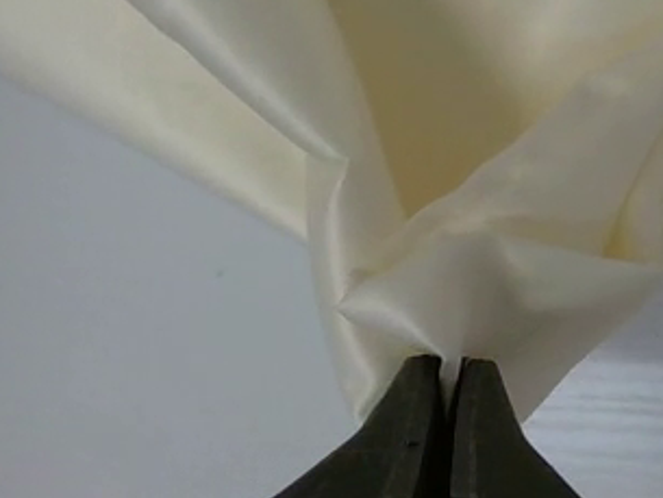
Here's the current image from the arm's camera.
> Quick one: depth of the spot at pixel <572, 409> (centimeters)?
approx. 20 centimeters
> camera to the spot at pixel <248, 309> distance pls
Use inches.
approx. 9 inches
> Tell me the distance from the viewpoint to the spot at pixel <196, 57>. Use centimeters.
approx. 22 centimeters
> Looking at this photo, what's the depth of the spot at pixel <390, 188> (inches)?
approx. 8 inches
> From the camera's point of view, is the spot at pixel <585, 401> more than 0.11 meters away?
yep
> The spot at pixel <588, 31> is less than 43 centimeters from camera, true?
yep
